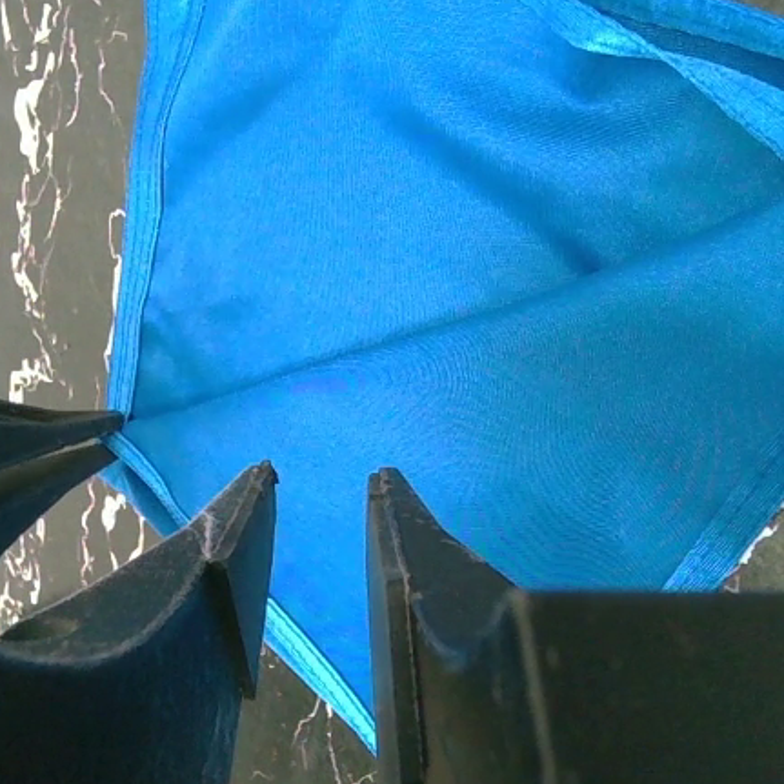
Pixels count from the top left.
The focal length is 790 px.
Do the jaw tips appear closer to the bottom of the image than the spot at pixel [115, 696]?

No.

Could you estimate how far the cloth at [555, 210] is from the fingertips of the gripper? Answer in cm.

The gap between the jaw tips and the cloth is about 9.3cm.

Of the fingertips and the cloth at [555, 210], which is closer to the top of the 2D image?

The cloth at [555, 210] is nearer the top of the 2D image than the fingertips.

